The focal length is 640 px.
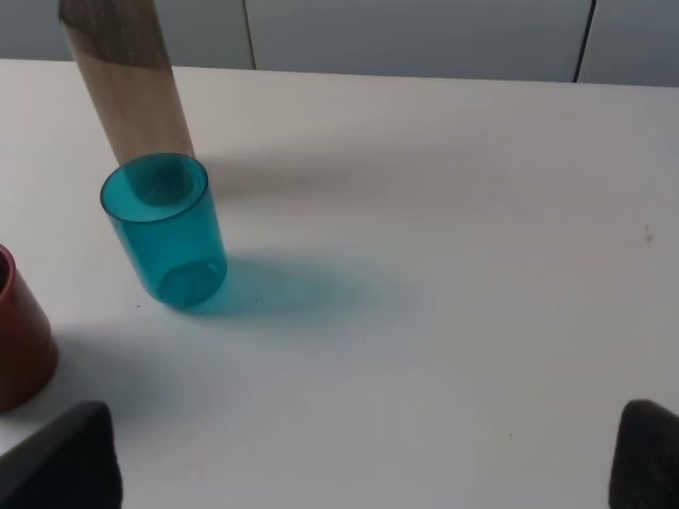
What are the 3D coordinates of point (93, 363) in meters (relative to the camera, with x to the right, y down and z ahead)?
(-0.169, 0.073, 0.443)

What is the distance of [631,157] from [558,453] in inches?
11.77

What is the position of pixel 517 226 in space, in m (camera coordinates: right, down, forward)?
(0.139, -0.024, 0.516)

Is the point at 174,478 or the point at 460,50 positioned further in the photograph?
the point at 460,50

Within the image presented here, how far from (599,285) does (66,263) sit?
39.8 centimetres

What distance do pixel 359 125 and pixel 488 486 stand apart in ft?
1.122

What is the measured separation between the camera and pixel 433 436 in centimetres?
40.0

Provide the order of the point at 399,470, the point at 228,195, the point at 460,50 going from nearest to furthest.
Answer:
the point at 399,470, the point at 228,195, the point at 460,50

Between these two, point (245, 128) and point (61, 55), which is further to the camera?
point (61, 55)

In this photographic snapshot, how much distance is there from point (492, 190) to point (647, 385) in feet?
0.652

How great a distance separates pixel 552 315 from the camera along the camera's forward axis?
18.04 inches

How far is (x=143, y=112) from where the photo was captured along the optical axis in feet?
1.639

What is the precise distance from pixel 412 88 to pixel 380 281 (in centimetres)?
24.5

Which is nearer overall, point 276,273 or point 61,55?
point 276,273

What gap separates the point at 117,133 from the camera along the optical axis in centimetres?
50.9

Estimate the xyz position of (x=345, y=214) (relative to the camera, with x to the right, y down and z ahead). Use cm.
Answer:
(0.3, -3.4, 52.6)

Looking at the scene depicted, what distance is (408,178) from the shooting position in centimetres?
55.5

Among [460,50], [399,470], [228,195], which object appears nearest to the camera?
[399,470]

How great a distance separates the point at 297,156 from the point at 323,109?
0.073 metres

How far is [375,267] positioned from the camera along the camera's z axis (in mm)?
490

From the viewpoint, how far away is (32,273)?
49.2cm

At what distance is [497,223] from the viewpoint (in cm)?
51.8

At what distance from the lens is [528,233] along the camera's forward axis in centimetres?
51.0
